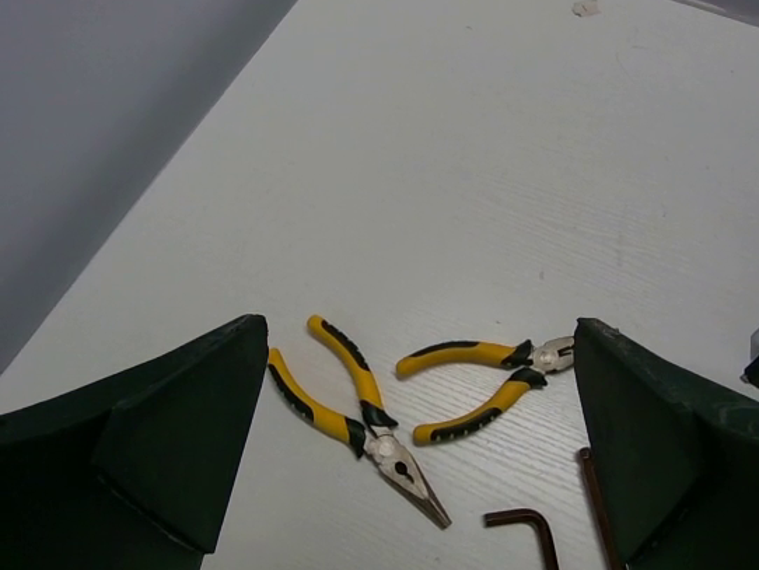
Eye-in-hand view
Q1. Copying the photo's arrangement of the pliers near (371, 437) and the thin dark hex key near (506, 517) onto a shelf, which side would the pliers near (371, 437) occupy, left or right?
Options: left | right
A1. left

Q2. In standard pixel coordinates, does the pliers near (371, 437) have a larger x-coordinate than the thin dark hex key near (506, 517)?
Options: yes | no
A2. no

